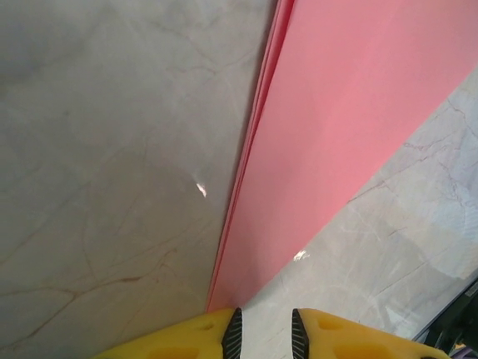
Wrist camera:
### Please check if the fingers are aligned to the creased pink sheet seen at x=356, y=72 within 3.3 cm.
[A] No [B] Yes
A

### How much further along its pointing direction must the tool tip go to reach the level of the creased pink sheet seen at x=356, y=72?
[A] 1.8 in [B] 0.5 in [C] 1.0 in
C

